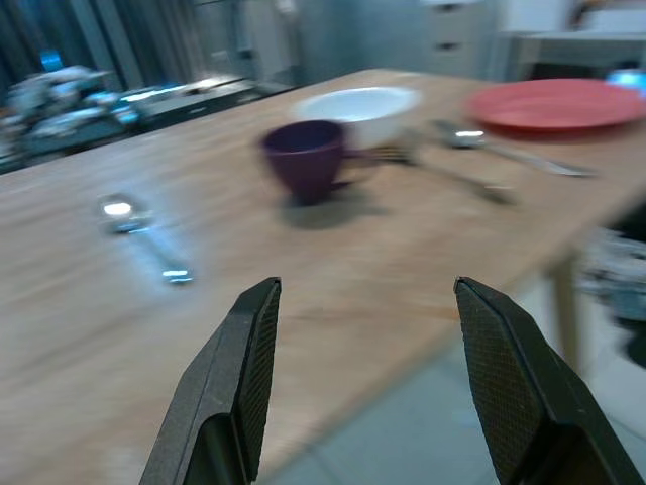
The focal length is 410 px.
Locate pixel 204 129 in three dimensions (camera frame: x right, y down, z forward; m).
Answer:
(-0.204, -0.181, 0.703)

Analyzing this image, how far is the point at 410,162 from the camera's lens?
17.20 inches

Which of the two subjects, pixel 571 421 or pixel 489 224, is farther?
pixel 489 224

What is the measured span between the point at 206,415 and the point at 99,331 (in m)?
0.247

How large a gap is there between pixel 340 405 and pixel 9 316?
26.1 cm

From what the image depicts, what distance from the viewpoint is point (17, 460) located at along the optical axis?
7.91 inches

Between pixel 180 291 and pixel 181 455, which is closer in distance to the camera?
pixel 181 455

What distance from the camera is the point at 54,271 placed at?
13.66 inches

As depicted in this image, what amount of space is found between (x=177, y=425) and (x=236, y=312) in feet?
0.085

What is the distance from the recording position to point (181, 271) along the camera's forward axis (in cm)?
31.7

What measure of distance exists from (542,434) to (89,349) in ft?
0.883

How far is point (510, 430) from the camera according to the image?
0.073 m

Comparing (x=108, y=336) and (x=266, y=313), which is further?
(x=108, y=336)

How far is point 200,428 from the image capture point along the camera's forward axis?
0.205 ft

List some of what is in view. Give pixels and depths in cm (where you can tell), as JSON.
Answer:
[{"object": "maroon cup", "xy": [302, 157]}, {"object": "red plate", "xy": [561, 101]}, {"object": "spoon", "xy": [141, 228], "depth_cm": 38.6}, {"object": "white bowl", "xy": [359, 105]}]

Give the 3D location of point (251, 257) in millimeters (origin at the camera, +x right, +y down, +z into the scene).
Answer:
(-56, 17, 319)

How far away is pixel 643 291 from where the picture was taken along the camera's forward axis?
1.001 m

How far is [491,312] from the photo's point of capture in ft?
0.277
